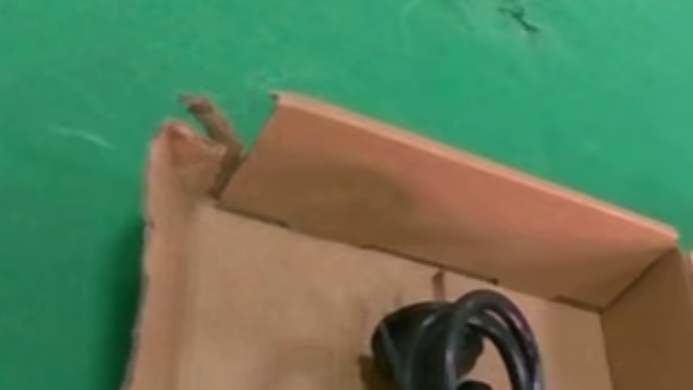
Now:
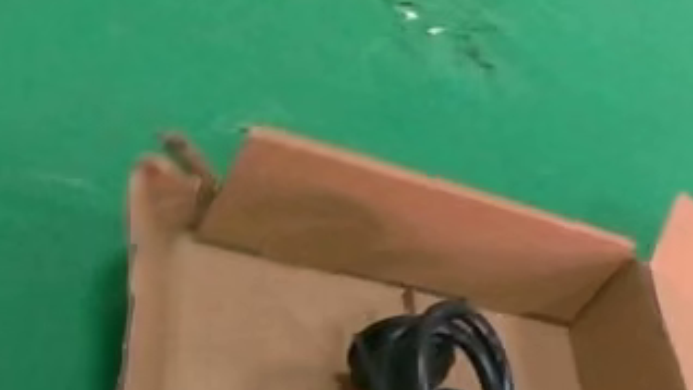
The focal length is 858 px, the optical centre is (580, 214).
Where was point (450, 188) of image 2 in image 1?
[488, 167]
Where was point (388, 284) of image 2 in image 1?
[418, 262]
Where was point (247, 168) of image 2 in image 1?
[275, 137]
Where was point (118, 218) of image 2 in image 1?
[138, 180]
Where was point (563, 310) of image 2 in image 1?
[597, 296]
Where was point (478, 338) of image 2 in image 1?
[511, 332]
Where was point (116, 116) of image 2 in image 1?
[141, 68]
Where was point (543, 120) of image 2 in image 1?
[586, 90]
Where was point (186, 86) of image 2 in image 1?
[216, 38]
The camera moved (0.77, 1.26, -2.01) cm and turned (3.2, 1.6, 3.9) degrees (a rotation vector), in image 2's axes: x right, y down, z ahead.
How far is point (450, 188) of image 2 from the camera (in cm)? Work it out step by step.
Match in image 1: (488, 167)
Lens distortion: small
Corrected for the turn = (488, 167) rotated by (-3.2, -1.6, -3.9) degrees = (462, 222)
Disparity in y = 222 - 188 = 34 px
Pixels from centre = 222 - 214 = 8 px
Depth = (focal length * move down - pixels from centre * move ahead) / disparity = (858 * 1.26 - 8 * (-2.01)) / 34 = (1081.08 - (-16.08)) / 34 = 1097.16 / 34 = 32.3 cm
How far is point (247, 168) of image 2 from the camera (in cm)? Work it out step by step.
Match in image 1: (275, 137)
Lens distortion: small
Corrected for the turn = (275, 137) rotated by (-3.2, -1.6, -3.9) degrees = (246, 206)
Disparity in y = 206 - 168 = 38 px
Pixels from centre = 206 - 214 = -8 px
Depth = (focal length * move down - pixels from centre * move ahead) / disparity = (858 * 1.26 - (-8) * (-2.01)) / 38 = (1081.08 - 16.08) / 38 = 1065 / 38 = 28.0 cm
